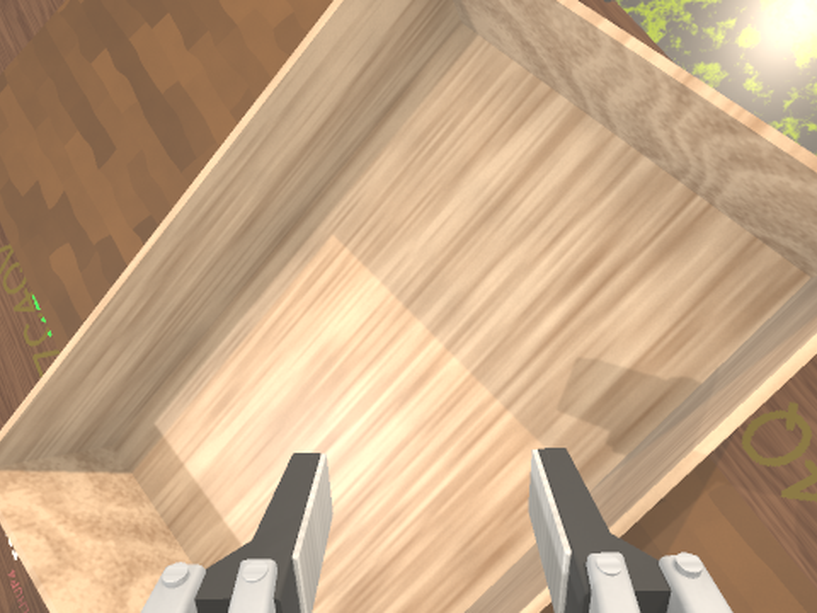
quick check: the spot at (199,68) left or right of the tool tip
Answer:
left
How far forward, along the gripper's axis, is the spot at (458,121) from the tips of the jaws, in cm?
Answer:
approximately 14.7 cm
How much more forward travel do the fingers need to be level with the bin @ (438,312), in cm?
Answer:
approximately 10.9 cm
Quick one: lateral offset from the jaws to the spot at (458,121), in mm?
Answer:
right 15 mm
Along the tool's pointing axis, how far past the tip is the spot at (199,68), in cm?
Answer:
approximately 21.9 cm
